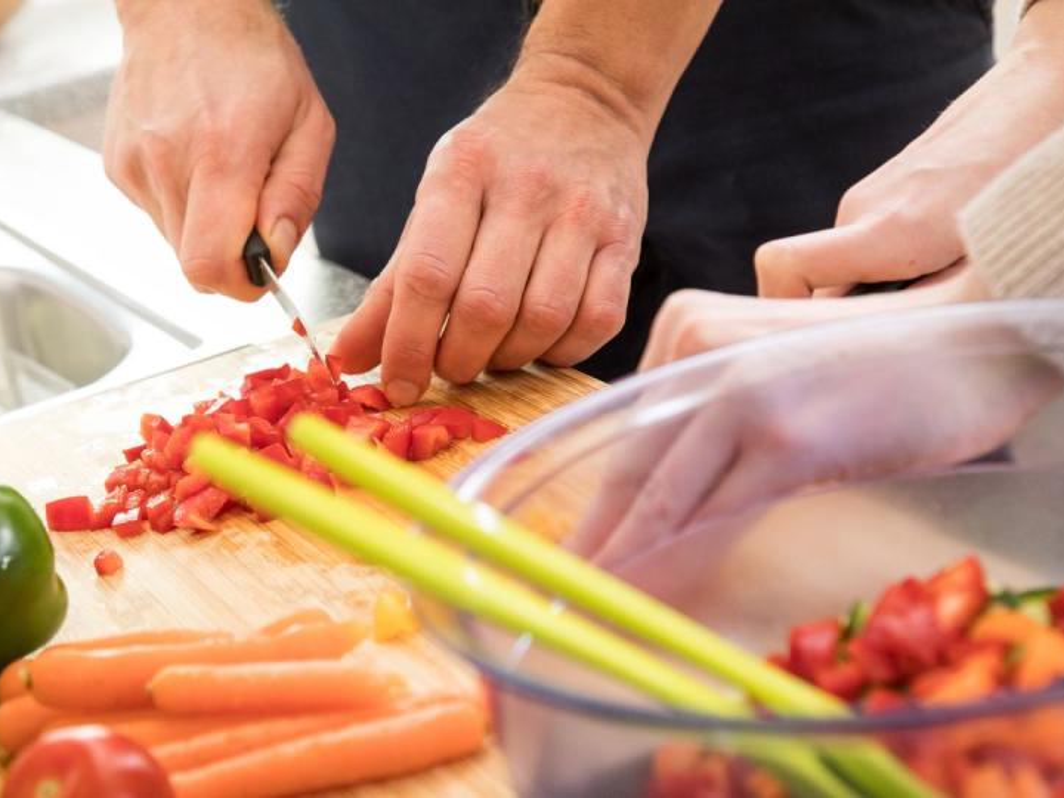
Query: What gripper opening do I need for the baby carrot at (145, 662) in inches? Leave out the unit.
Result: 0.8
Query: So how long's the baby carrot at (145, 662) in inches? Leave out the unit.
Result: 4.3
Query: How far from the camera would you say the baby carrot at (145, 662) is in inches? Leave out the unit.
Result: 33.4
